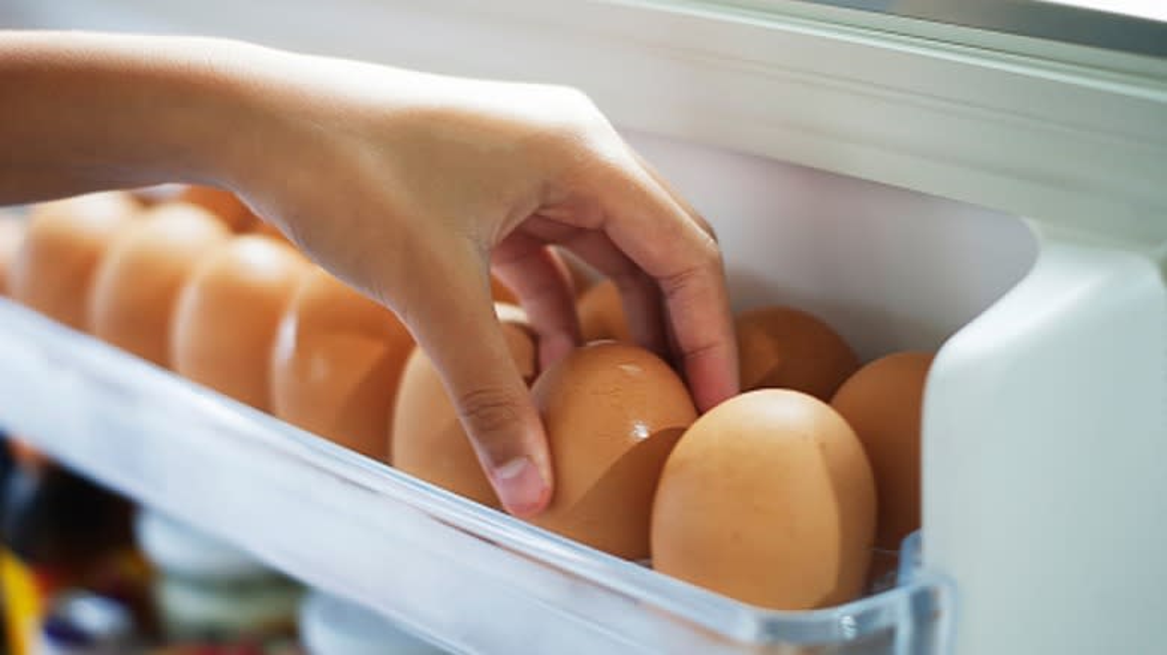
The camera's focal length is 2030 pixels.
How far off is the egg at 890,437 from whoever took this picture in cm? Digits only.
Answer: 45.5
Quick one: depth of the spot at 38,268 in cm? Digits only.
Answer: 63.0
For my depth test, please say which of the spot at 742,112 and the brown egg at 768,503 is the farther object.
Answer: spot at 742,112
How far apart, point to point, are the brown egg at 768,503 and the egg at 890,437 in cm? Digits only.
Answer: 4.7
Estimate the distance between the camera and the spot at 154,66. Report lengths in cm. Digits only.
Answer: 47.3
Can you tell how far the spot at 1043,0 is from the camera in cm? Digits only.
Answer: 43.3
How far is the spot at 742,112 from the spot at 154,66 in cm? Digits only.
Answer: 13.9
